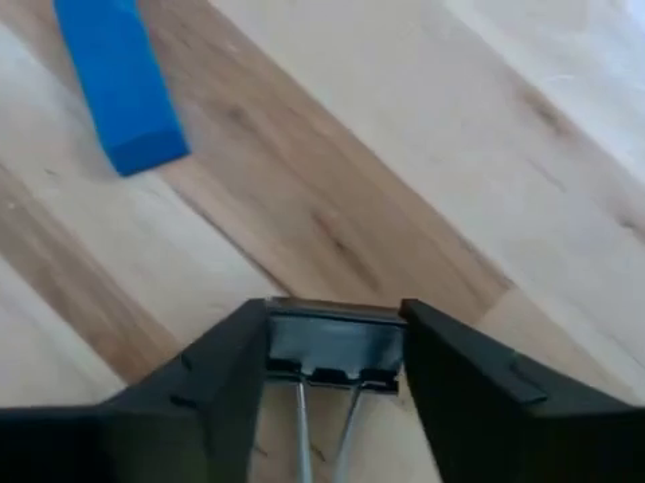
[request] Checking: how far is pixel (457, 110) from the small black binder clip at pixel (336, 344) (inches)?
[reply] Around 2.7 in
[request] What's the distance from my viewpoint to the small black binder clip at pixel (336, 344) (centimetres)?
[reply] Around 10.0 cm
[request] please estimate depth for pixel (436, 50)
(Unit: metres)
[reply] Around 0.120 m
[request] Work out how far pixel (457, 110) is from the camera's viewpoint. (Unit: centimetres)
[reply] Around 11.9 cm
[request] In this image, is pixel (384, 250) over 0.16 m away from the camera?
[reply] Nope
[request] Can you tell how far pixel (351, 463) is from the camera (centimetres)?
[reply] Around 10.9 cm
